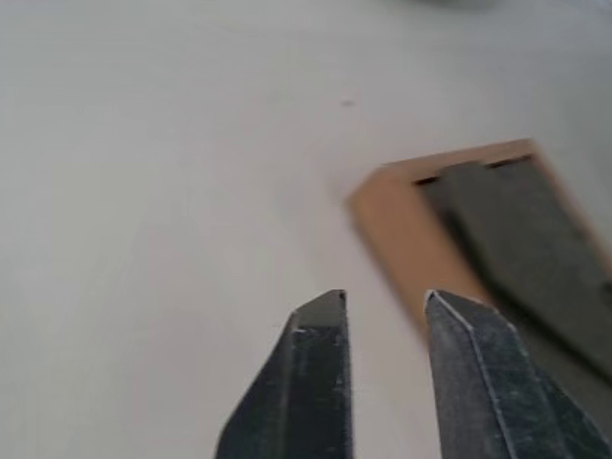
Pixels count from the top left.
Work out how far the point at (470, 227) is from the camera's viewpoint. approximately 0.22 meters
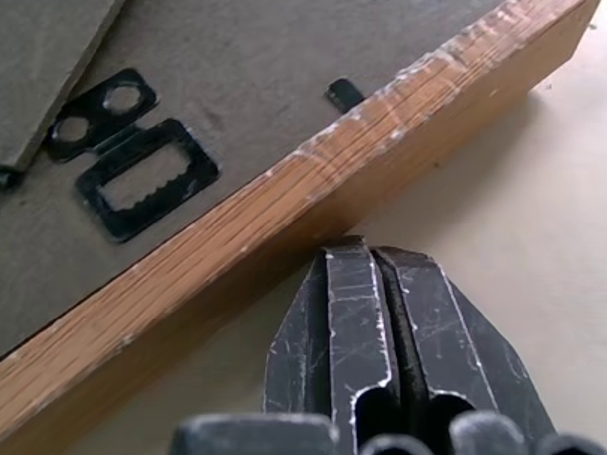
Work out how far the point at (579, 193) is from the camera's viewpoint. approximately 0.12 meters
